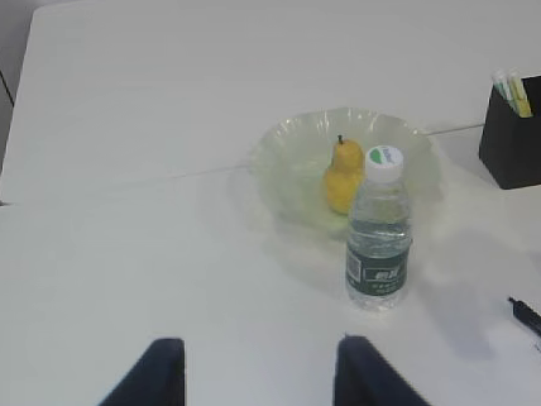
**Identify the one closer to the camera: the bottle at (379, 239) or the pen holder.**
the bottle

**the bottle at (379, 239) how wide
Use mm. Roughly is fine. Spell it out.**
fifty-three millimetres

